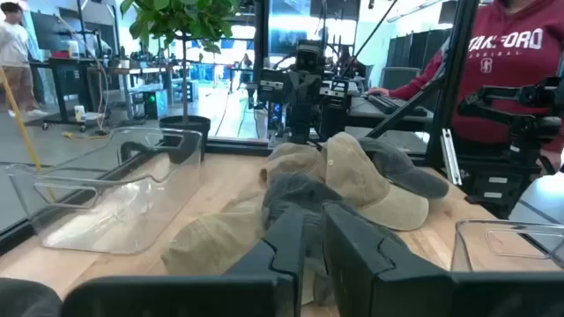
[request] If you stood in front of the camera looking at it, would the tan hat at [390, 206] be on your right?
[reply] no
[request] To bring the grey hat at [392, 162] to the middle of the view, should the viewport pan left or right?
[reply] right
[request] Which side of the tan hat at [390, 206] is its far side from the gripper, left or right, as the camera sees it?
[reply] right
